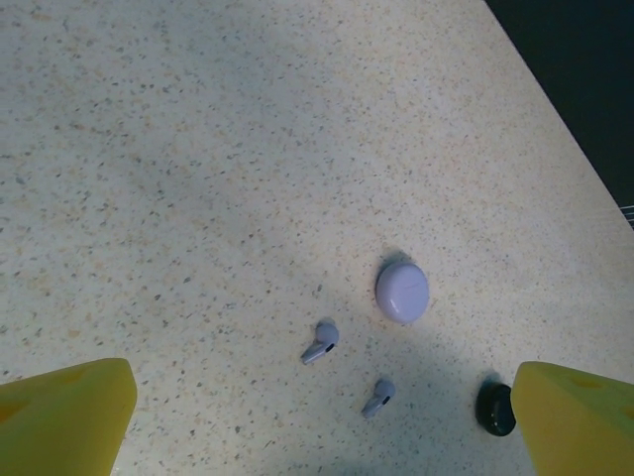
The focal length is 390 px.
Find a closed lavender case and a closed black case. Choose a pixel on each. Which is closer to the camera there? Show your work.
Closed lavender case: pixel (403, 290), depth: about 30.1 cm
Closed black case: pixel (494, 409), depth: about 35.8 cm
Comparison: 30.1 < 35.8
Closer to the camera: closed lavender case
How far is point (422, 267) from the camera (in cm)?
34.5
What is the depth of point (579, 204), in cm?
54.9
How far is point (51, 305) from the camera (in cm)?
18.8
